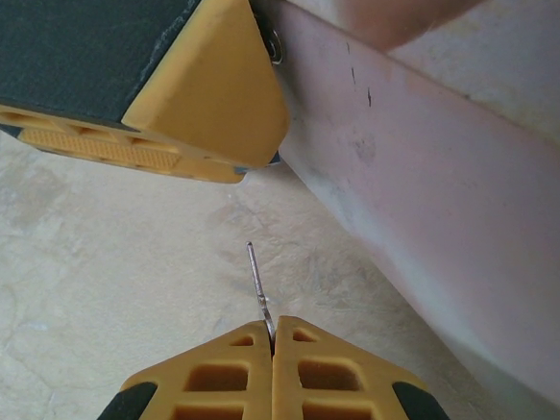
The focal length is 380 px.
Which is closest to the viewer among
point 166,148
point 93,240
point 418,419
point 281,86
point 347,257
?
point 418,419

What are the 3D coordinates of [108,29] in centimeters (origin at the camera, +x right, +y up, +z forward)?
(-3.0, 3.1, 6.4)

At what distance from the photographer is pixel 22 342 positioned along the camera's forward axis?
19.3 centimetres

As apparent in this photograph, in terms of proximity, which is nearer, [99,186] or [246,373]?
[246,373]

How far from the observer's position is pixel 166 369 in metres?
0.069

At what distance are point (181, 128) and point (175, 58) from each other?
1.3 centimetres

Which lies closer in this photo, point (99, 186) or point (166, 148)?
point (166, 148)

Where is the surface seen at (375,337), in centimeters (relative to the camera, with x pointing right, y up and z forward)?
(3.6, -4.9, 14.6)

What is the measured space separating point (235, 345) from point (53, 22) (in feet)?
0.226

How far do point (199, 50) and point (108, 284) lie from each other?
0.161 meters

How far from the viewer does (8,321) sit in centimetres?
20.3

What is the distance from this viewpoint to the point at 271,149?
99 millimetres

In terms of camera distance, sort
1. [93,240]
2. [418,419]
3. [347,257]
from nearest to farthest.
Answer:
[418,419] < [347,257] < [93,240]

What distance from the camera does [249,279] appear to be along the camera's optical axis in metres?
0.173

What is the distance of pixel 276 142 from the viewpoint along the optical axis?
99mm

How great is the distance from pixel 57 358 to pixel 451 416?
0.175 metres

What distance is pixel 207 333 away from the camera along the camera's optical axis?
0.166 m

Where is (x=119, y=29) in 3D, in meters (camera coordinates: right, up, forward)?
(-0.028, 0.032, 0.065)

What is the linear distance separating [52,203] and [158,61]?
0.212m

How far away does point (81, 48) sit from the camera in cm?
6.3

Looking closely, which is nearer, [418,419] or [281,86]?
[418,419]

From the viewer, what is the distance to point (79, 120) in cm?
6.6

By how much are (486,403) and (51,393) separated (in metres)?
0.183
